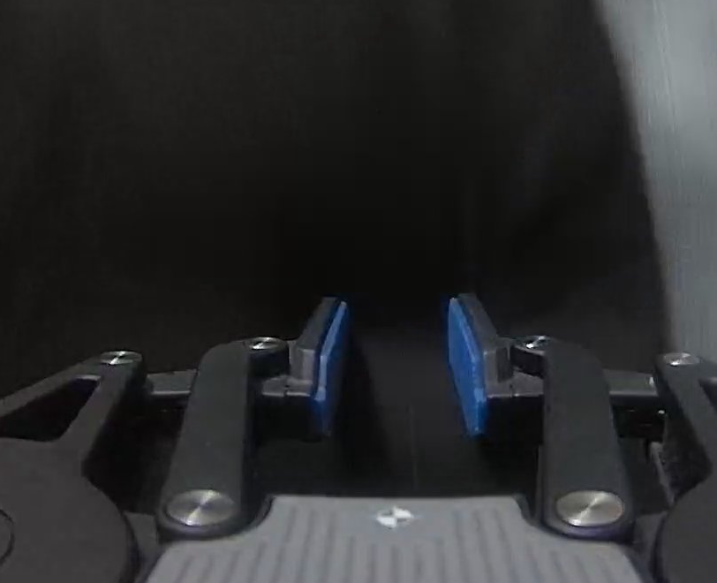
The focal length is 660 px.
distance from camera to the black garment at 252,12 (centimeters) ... 17
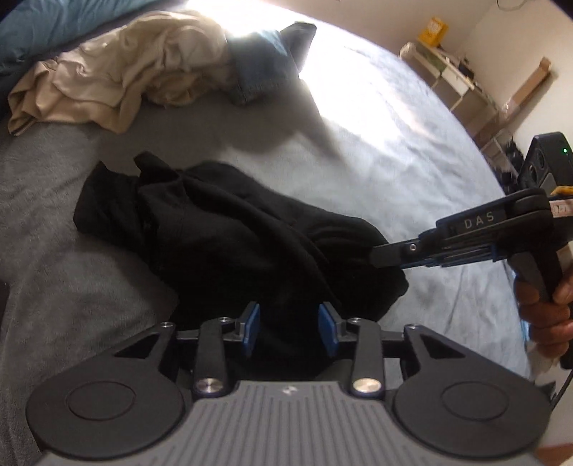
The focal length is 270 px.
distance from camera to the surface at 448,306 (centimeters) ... 38
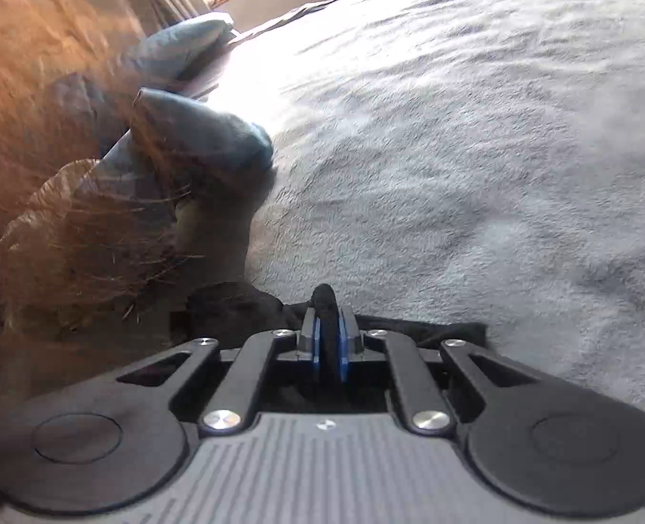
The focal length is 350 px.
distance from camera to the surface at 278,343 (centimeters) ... 10
